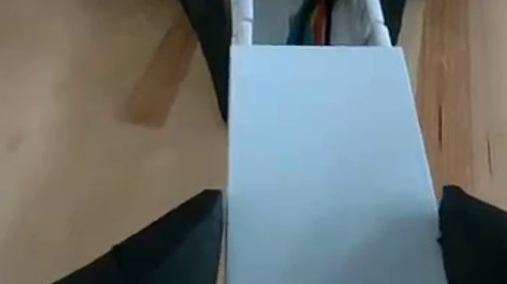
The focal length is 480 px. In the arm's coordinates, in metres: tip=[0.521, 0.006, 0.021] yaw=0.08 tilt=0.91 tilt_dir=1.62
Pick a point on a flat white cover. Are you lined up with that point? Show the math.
Flat white cover: pixel (324, 193)
Spot straight below the gripper: (346, 216)
Gap right in the picture ≈ -0.005 m
Gap up in the picture ≈ 0.002 m
Picture right, in the arm's axes = (cos(yaw), sin(yaw)) = (cos(0.08), sin(0.08)) = (0.997, 0.080)
Picture up, in the arm's axes = (-sin(yaw), cos(yaw)) = (-0.080, 0.997)
Move = gap right × picture right + gap up × picture up = -0.005 × (0.997, 0.080) + 0.002 × (-0.080, 0.997) = (-0.005, 0.002) m
Target = tip + move = (0.521, 0.006) + (-0.005, 0.002) = (0.516, 0.008) m
Length of the move = √((-0.005)² + 0.002²) = 0.005 m
Lined up (within 0.02 m)? 0.005 < 0.02, so yes
